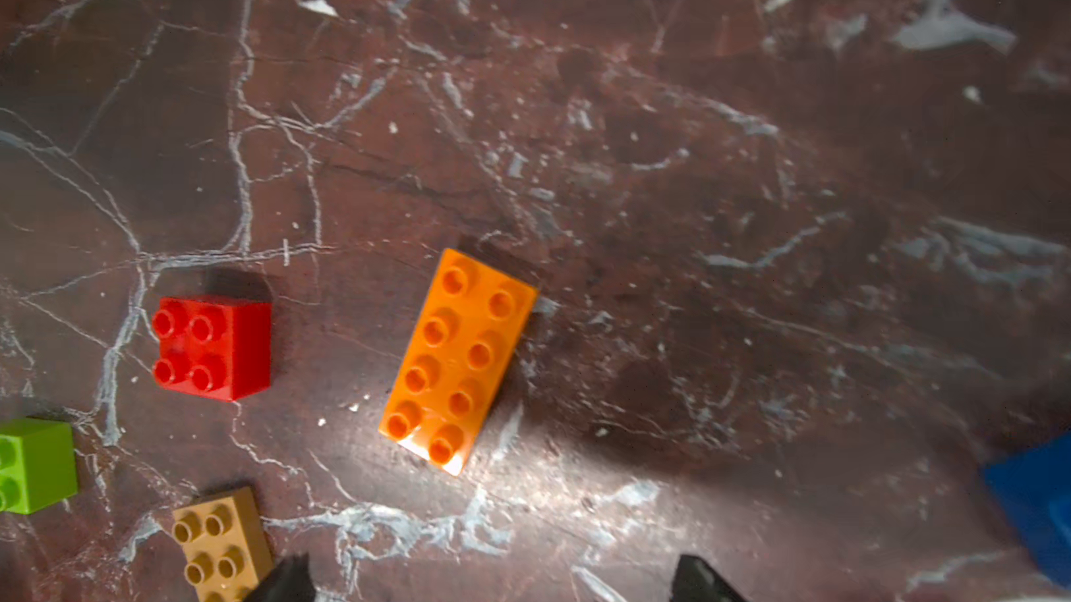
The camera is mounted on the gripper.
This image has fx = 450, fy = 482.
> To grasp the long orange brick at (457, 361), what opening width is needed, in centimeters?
Around 3.3 centimeters
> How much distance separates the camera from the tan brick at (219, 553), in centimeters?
Around 17.5 centimeters
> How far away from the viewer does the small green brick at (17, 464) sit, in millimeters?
Around 185 millimeters
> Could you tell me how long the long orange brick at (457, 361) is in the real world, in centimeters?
Around 6.2 centimeters
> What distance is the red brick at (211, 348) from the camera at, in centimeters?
Around 15.5 centimeters
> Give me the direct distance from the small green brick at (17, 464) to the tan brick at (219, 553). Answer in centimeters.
Around 9.6 centimeters
